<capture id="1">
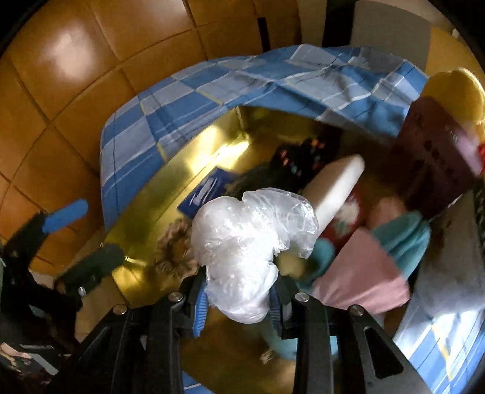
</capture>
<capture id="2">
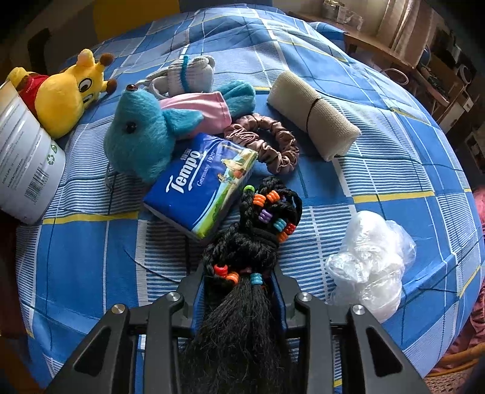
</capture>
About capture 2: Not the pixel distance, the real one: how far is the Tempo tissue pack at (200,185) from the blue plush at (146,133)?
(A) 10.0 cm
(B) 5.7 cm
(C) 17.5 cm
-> (B) 5.7 cm
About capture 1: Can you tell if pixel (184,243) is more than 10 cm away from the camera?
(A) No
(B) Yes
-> (B) Yes
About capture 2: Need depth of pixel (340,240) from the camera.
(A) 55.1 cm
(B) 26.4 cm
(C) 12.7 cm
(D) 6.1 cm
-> (C) 12.7 cm
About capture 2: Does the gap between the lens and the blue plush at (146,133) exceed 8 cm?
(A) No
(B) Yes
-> (B) Yes
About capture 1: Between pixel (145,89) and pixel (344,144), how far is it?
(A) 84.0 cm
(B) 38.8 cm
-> (A) 84.0 cm
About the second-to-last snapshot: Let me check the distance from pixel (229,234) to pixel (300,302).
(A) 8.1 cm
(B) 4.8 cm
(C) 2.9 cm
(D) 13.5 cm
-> (B) 4.8 cm
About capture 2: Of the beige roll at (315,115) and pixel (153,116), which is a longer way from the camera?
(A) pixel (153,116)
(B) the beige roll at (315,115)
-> (B) the beige roll at (315,115)
